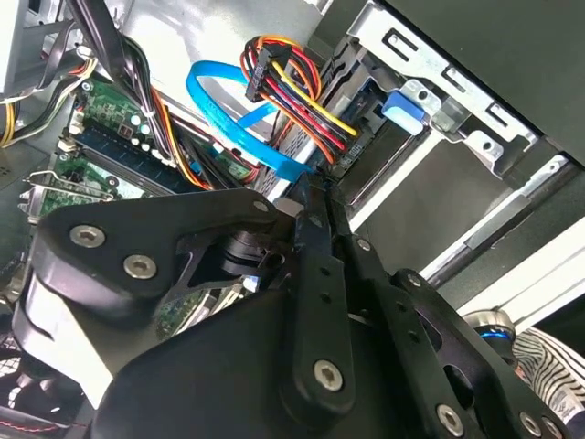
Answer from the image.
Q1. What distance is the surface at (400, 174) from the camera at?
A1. Its depth is about 16.0 cm.

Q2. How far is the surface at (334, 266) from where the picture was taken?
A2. Approximately 9.4 cm.

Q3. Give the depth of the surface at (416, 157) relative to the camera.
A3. About 15.5 cm.

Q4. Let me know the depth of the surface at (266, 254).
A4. About 11.0 cm.

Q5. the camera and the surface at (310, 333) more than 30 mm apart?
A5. Yes

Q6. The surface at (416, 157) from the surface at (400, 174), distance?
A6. Somewhere around 1.0 cm.

